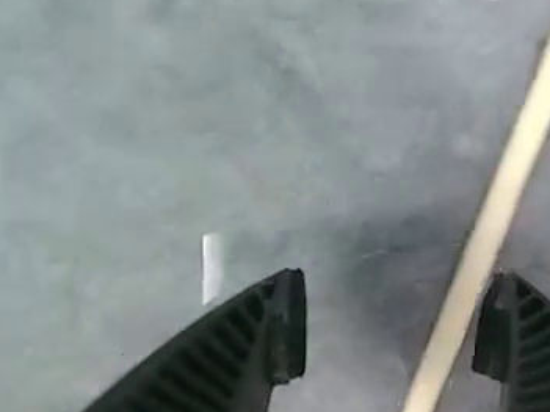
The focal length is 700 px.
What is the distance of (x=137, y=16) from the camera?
0.452 ft

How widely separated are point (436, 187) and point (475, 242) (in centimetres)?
1.4

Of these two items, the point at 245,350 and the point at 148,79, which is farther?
the point at 148,79

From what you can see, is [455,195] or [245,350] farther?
[455,195]

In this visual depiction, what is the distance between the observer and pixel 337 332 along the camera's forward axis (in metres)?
0.148

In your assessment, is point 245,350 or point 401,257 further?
point 401,257

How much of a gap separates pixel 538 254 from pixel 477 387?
32 millimetres

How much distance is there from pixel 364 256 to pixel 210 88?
0.046m

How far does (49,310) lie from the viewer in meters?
0.148

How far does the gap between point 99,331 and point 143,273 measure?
0.015m

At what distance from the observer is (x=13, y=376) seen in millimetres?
151

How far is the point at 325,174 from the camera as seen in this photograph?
0.467ft

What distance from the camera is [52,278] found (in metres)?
0.147

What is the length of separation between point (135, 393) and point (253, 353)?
1.9 cm

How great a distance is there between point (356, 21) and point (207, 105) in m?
0.034

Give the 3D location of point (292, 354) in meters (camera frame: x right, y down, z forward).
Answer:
(0.003, 0.024, 0.115)

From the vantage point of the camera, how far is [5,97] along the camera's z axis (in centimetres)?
14.1

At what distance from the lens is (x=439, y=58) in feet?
0.453

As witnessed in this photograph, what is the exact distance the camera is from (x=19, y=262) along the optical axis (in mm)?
146

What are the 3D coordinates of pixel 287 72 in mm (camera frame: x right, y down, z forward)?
(2, -26, 139)

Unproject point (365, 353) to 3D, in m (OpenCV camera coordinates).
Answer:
(0.019, 0.031, 0.149)
